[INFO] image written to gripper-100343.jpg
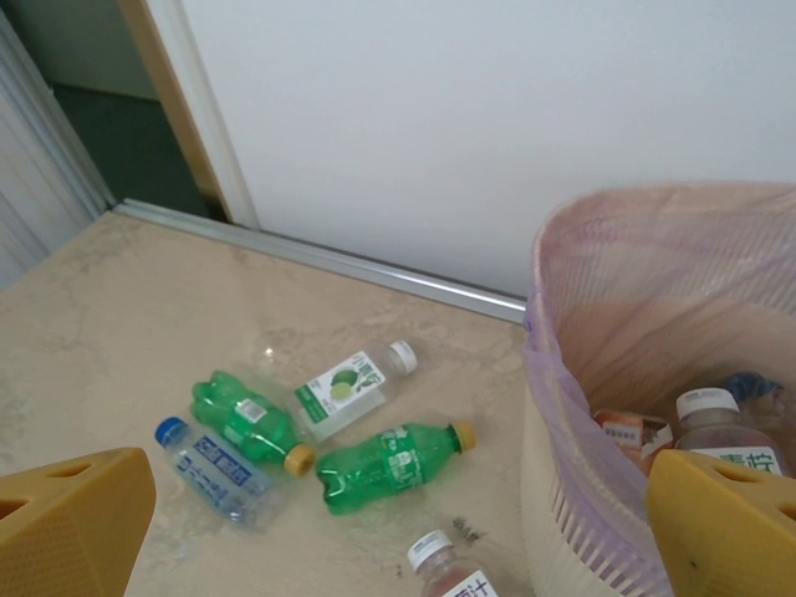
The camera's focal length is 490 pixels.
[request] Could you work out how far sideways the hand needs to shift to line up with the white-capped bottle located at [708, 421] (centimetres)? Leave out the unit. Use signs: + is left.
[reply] -23.1
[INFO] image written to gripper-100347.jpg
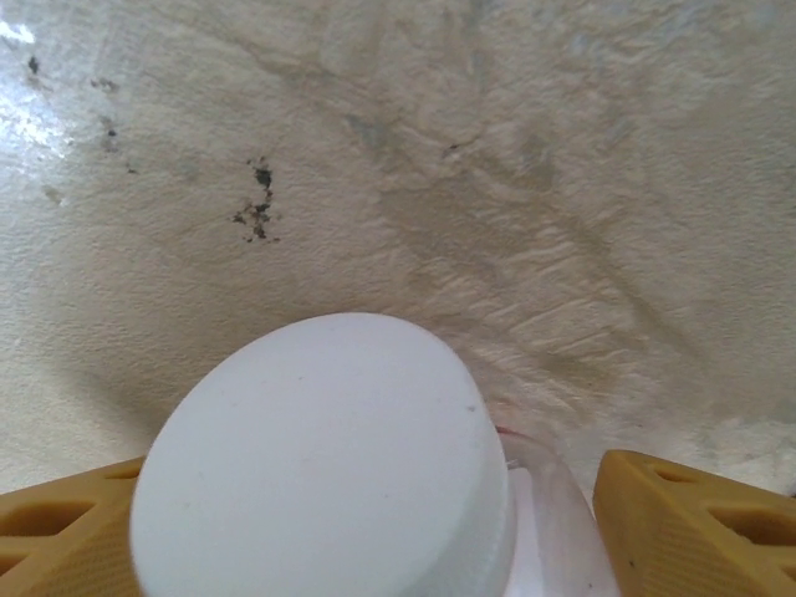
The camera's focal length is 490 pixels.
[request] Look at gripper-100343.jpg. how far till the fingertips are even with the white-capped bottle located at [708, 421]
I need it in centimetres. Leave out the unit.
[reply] 21.6
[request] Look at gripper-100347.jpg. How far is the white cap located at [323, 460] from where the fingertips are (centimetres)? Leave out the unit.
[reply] 3.9
